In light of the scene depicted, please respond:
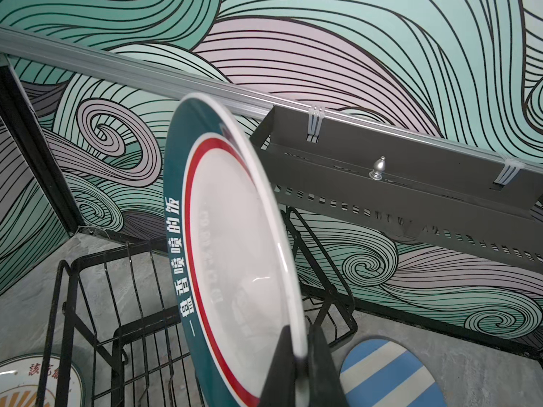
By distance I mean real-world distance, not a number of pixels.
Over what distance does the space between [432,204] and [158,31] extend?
1.384ft

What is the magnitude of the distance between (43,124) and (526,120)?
82.3 centimetres

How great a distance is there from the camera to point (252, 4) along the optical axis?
0.315 metres

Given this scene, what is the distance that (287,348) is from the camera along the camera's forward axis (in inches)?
2.96

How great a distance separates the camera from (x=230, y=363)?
0.563 ft

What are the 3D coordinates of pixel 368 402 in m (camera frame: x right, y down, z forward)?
(0.171, 0.330, 0.418)

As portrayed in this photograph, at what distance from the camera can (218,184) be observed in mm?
163

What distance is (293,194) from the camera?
10.75 inches

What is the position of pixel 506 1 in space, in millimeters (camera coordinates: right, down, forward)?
(259, -210, 236)

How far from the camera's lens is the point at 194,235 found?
19.5cm

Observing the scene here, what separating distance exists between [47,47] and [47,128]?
0.593 ft

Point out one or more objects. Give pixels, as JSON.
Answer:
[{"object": "teal-rimmed plate", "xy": [229, 249]}]

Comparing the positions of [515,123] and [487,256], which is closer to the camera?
[487,256]

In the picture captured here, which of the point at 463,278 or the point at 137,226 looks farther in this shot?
the point at 137,226

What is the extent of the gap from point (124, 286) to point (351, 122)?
0.544 metres

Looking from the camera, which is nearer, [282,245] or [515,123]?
[282,245]

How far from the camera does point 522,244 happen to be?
226 mm

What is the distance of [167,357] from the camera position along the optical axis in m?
0.454
